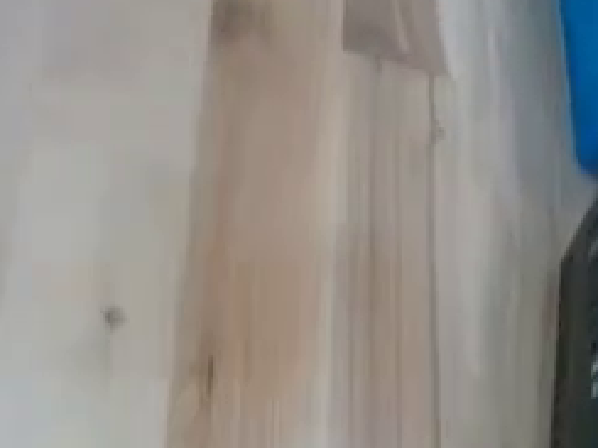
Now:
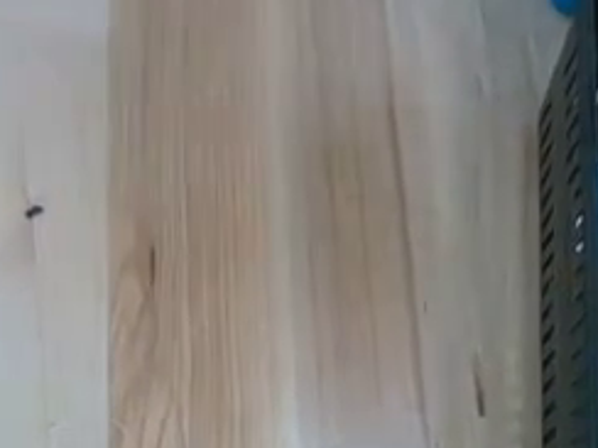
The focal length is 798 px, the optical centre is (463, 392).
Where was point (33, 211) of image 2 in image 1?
[112, 317]
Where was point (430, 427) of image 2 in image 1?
out of view
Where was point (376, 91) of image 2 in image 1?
[419, 231]
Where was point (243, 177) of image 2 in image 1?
[297, 300]
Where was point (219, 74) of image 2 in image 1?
[284, 208]
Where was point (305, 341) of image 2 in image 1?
out of view
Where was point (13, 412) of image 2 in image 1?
out of view
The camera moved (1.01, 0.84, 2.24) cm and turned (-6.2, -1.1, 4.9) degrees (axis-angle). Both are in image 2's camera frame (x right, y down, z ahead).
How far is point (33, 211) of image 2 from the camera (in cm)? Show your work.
Match in image 1: (112, 317)
Lens distortion: small
Corrected for the turn = (112, 317) rotated by (6.2, 1.1, -4.9) degrees = (117, 260)
Parallax in x = 117 - 33 = 84 px
Pixels from centre = 117 - 463 = -346 px
Depth = (focal length * move right - pixels from centre * move ahead) / parallax = (798 * 1.01 - (-346) * 2.24) / 84 = (805.98 - (-775.04)) / 84 = 1581.02 / 84 = 18.8 cm
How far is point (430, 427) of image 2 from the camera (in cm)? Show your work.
Match in image 1: out of view, so can't triangulate
Depth: about 21.0 cm
